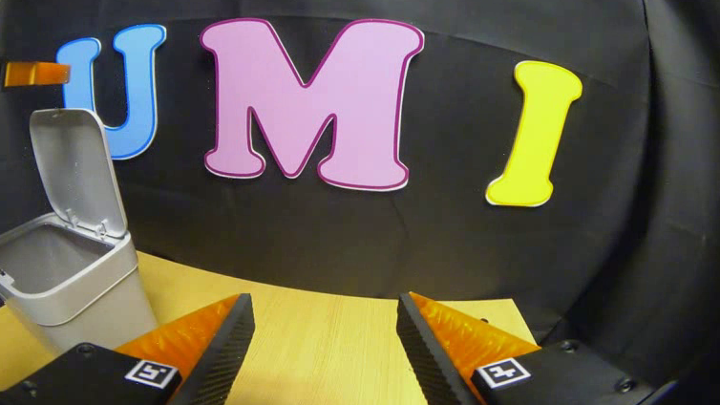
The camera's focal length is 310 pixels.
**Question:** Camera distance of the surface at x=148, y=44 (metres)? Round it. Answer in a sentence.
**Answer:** I'd estimate 0.37m.

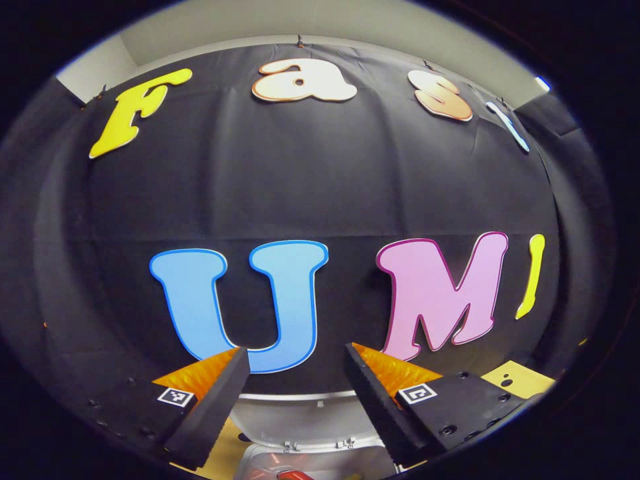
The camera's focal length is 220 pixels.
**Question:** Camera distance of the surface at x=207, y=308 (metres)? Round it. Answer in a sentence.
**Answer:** I'd estimate 0.32m.

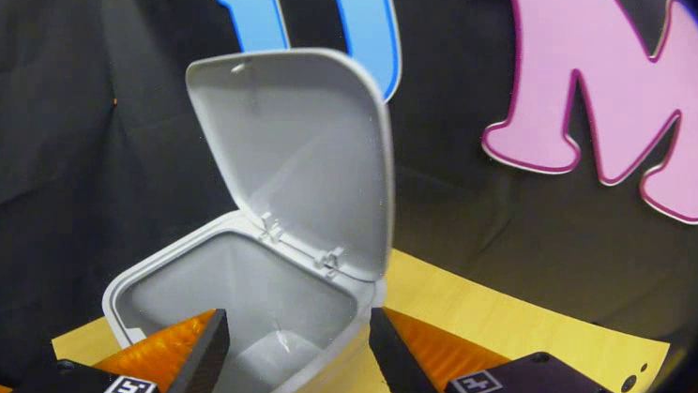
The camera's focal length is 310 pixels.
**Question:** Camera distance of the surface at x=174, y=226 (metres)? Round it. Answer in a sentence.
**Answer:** I'd estimate 0.86m.

